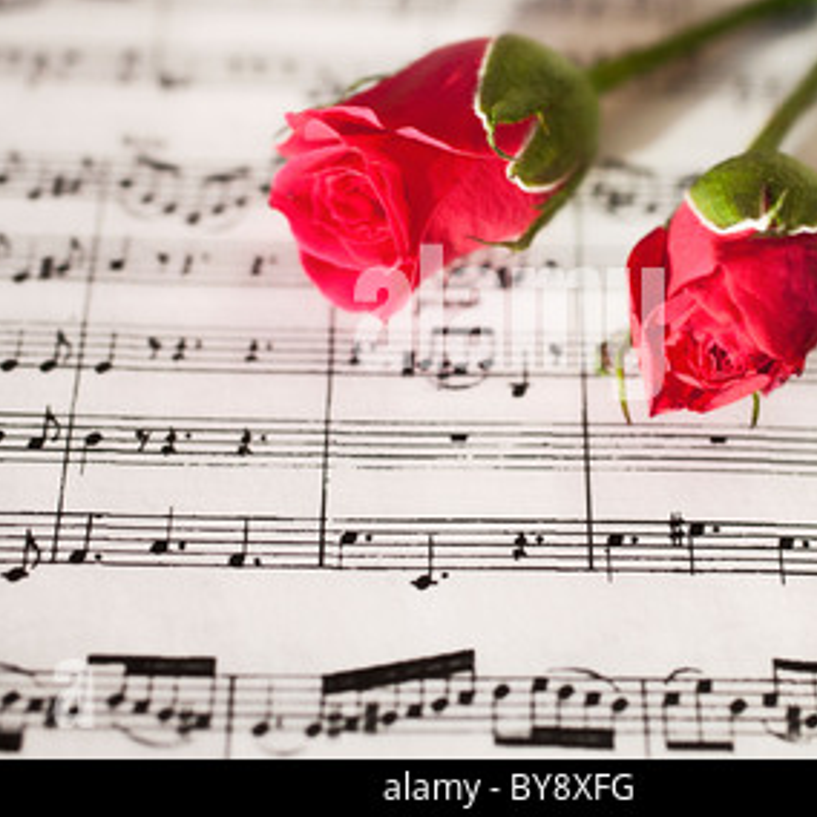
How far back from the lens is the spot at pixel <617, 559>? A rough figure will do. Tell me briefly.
The spot at pixel <617, 559> is at a depth of 19 centimetres.

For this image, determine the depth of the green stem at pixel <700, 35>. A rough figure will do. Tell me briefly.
In this image, the depth of the green stem at pixel <700, 35> is roughly 22 centimetres.

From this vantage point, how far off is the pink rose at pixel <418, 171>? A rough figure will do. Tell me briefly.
The estimated depth of the pink rose at pixel <418, 171> from the camera is 18 centimetres.

